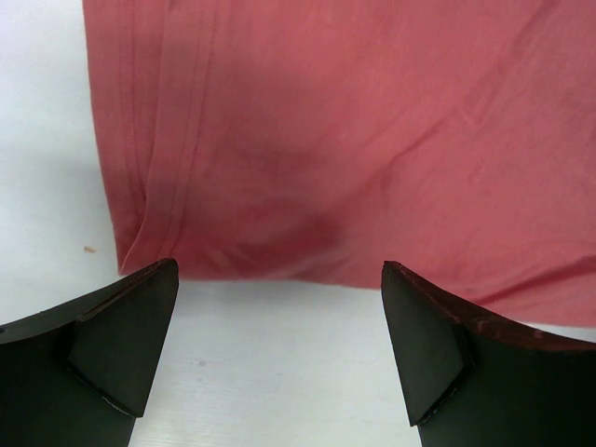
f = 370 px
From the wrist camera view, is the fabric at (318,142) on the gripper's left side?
No
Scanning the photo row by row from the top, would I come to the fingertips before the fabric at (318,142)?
No
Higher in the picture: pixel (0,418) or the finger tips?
The finger tips
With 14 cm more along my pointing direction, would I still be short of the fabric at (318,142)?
No
